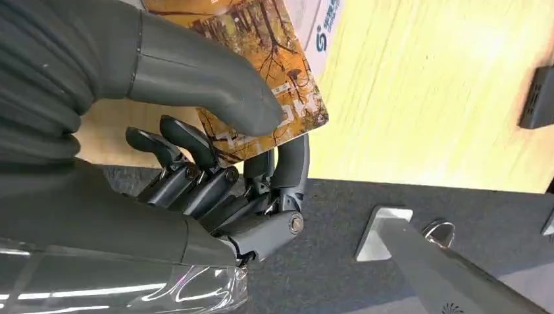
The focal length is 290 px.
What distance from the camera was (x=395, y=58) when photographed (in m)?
0.23

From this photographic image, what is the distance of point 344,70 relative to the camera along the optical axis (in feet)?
0.71

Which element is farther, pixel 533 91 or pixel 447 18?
pixel 533 91

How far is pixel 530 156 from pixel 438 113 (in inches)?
8.40

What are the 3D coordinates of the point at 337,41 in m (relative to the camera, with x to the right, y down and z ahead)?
(0.043, -0.083, 0.204)

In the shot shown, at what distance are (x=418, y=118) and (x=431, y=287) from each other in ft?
4.07

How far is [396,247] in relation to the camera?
148.3 cm

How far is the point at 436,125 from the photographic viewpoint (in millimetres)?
279

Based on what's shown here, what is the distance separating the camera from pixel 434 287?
47.23 inches

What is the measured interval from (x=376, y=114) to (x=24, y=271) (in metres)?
0.24

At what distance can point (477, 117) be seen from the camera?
0.30 m

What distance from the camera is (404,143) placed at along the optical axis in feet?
0.88

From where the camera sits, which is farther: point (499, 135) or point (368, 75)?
point (499, 135)

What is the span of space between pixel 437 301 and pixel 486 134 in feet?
3.79

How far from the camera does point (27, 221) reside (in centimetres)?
6.7

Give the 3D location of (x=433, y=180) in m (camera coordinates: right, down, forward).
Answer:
(0.169, 0.026, 0.307)

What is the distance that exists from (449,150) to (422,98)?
0.08 meters

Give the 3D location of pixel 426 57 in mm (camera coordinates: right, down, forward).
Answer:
(128, -86, 244)

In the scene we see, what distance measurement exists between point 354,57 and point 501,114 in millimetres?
220

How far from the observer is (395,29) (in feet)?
0.73

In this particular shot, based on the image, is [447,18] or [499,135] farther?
[499,135]
